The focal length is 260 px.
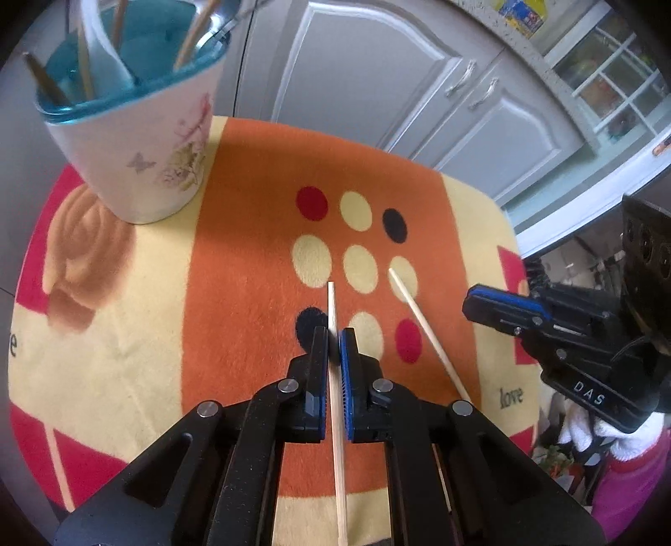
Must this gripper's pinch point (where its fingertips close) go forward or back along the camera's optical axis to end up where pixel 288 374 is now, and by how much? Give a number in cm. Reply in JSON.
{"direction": "back", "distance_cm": 4.0}

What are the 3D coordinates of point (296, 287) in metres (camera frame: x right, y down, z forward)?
(-0.025, 0.009, 0.182)

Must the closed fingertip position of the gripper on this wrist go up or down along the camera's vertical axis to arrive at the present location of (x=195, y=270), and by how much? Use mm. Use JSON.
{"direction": "up", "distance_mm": 38}

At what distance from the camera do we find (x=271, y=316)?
0.169 meters

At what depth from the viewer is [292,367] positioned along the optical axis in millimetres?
94

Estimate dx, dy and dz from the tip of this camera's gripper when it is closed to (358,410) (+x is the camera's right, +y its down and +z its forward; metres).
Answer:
(0.009, 0.008, -0.058)

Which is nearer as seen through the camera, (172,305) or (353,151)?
(172,305)

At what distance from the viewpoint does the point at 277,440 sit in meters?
0.067

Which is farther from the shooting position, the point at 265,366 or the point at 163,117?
the point at 265,366

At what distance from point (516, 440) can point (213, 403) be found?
337mm

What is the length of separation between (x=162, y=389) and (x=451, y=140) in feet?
2.315

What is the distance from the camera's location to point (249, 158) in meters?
0.207

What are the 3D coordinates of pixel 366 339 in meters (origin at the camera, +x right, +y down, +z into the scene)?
(0.025, 0.048, 0.187)

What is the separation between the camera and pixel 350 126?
51.9 centimetres

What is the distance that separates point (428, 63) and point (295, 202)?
43.0cm

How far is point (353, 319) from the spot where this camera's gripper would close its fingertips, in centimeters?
6.1

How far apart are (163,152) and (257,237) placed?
95mm

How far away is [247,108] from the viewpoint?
0.456m

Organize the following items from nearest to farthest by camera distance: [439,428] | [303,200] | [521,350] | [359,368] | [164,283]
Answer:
[439,428] < [359,368] < [164,283] < [303,200] < [521,350]

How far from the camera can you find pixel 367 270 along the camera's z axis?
0.208m

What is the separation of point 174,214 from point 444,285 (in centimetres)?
24.5

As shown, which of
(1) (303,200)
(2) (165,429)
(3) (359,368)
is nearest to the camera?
(3) (359,368)

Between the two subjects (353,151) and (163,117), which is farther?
(353,151)

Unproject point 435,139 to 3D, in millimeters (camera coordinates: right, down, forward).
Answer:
(253, -333, 538)

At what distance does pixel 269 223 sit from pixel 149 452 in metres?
0.172

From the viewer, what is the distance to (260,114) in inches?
18.77

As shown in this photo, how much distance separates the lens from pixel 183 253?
16.1cm
